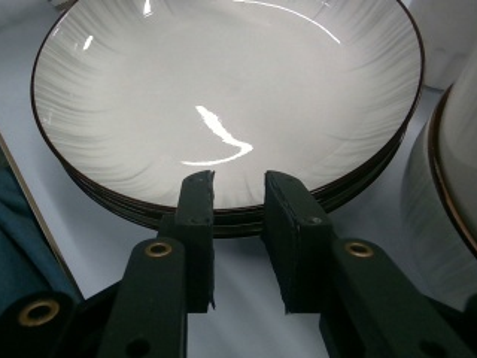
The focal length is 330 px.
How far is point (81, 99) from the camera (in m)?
0.174
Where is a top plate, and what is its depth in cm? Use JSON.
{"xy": [240, 88], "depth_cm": 18.2}
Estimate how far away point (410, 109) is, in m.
0.114
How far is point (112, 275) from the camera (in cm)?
15.0
